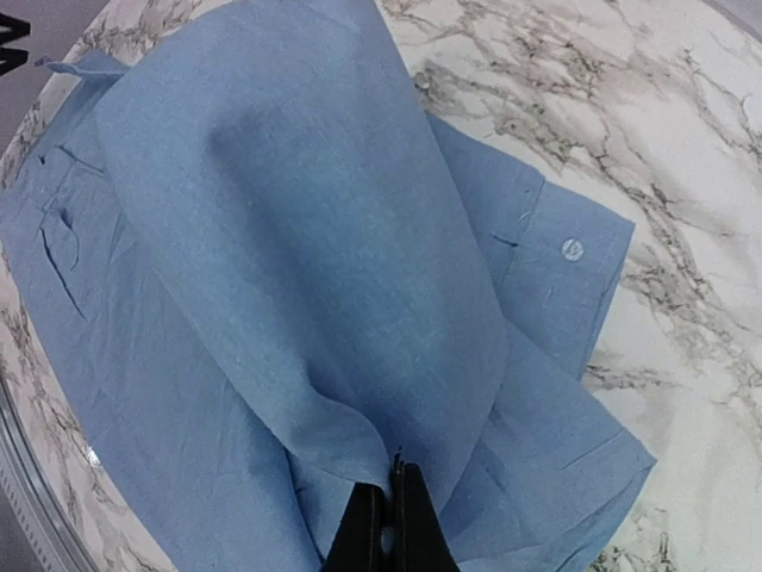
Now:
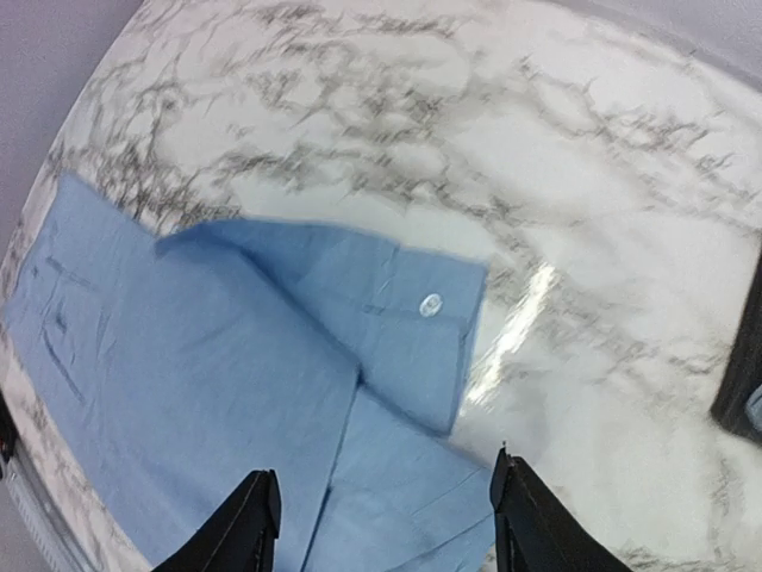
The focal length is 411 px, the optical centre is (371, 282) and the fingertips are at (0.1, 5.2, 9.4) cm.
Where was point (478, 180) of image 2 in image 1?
[637, 161]
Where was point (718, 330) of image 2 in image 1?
out of view
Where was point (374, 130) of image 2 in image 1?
[525, 74]
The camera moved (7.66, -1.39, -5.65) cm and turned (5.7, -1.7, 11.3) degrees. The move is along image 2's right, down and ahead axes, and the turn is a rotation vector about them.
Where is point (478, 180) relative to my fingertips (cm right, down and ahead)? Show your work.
In image 1: (637, 161)
Lens distortion: too large to triangulate
Depth ≈ 25.7 cm
Right of the camera ≈ 7.0 cm
Down from the camera ≈ -6.7 cm
Offset = (right, down, depth) - fingertips = (7.0, -6.7, 25.7) - (0.1, 5.2, 9.4) = (6.9, -11.9, 16.3) cm
Would the fingertips close on that exact spot? no
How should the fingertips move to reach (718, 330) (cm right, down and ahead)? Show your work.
In image 1: out of view, so can't triangulate
Depth ≈ 18.5 cm
Right of the camera ≈ 21.0 cm
Down from the camera ≈ 2.9 cm
Offset = (right, down, depth) - fingertips = (21.0, 2.9, 18.5) - (0.1, 5.2, 9.4) = (20.9, -2.3, 9.1) cm
Would the fingertips close on that exact spot? no
